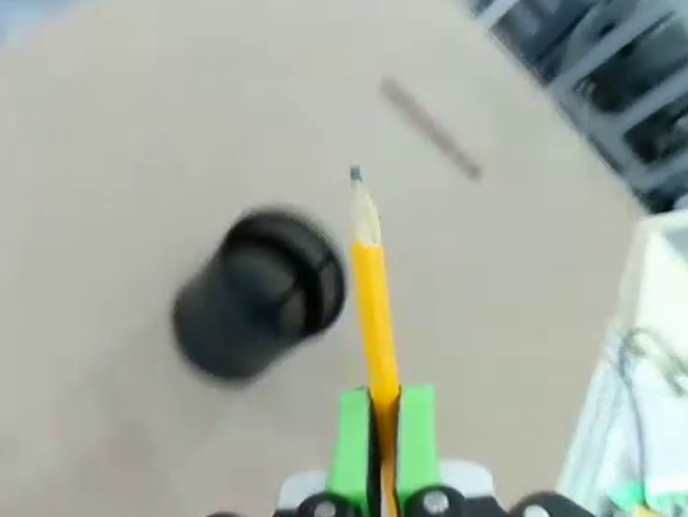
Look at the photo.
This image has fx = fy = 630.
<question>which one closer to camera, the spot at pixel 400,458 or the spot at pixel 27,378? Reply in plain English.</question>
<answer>The nearer to the camera, of the spot at pixel 400,458 and the spot at pixel 27,378, is the spot at pixel 400,458.</answer>
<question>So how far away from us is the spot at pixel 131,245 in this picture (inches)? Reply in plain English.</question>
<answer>Measured from the camera, the spot at pixel 131,245 is 16.9 inches away.</answer>
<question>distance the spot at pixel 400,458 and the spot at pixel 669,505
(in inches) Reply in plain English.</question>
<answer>A straight line from the spot at pixel 400,458 to the spot at pixel 669,505 would be 31.9 inches long.</answer>
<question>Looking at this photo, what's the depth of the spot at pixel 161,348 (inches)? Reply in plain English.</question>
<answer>Measured from the camera, the spot at pixel 161,348 is 16.3 inches away.</answer>
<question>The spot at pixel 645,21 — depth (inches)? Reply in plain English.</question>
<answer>The spot at pixel 645,21 lies at roughly 77.5 inches from the camera.</answer>
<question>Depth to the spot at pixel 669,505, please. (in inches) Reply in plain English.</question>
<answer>Measured from the camera, the spot at pixel 669,505 is 29.1 inches away.</answer>
